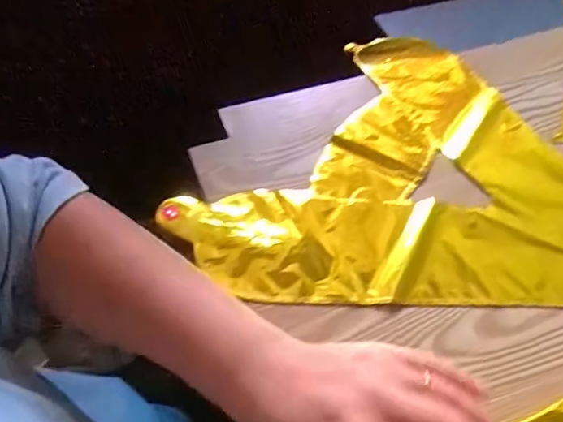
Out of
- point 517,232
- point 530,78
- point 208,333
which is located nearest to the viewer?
point 208,333

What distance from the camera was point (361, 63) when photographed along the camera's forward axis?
1.941 ft

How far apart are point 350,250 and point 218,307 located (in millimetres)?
162

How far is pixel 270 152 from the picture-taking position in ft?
1.60

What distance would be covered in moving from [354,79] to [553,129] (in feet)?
0.72

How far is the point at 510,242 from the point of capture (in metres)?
0.45

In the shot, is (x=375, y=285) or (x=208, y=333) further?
(x=375, y=285)

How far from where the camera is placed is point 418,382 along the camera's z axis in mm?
258

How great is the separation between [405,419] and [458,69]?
45.7 centimetres

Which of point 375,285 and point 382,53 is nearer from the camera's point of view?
point 375,285

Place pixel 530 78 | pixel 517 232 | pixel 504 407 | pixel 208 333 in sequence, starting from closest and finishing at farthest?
pixel 208 333, pixel 504 407, pixel 517 232, pixel 530 78

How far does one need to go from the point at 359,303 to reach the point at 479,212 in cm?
15.3

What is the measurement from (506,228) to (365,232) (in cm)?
13.3

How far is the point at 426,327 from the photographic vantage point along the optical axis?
1.281 ft

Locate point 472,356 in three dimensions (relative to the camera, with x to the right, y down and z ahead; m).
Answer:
(0.145, 0.111, 0.379)

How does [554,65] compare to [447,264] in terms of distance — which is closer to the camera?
[447,264]

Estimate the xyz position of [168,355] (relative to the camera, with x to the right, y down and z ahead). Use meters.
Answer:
(-0.068, 0.087, 0.305)

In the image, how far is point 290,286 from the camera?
1.321 feet

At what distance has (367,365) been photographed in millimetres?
260

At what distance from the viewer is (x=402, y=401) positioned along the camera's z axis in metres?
0.24

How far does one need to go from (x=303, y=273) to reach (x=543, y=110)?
34.2 centimetres

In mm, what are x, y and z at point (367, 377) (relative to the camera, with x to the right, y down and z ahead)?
(44, 84, 253)

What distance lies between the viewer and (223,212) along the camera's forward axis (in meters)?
0.44
